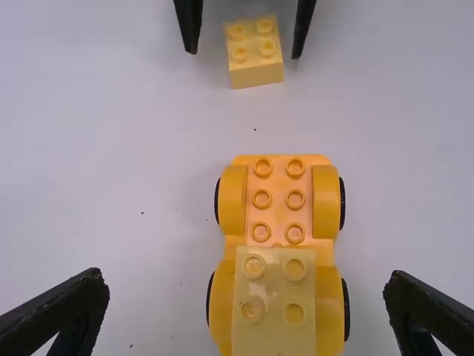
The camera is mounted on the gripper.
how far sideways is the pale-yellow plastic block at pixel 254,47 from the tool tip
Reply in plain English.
0.6 centimetres right to line up with the pale-yellow plastic block at pixel 254,47.

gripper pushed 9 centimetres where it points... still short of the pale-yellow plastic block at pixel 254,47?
yes

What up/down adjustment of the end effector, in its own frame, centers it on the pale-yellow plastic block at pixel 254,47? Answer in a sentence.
The TCP, moving up or down in the gripper frame to center on the pale-yellow plastic block at pixel 254,47, needs to go 6.8 centimetres up.

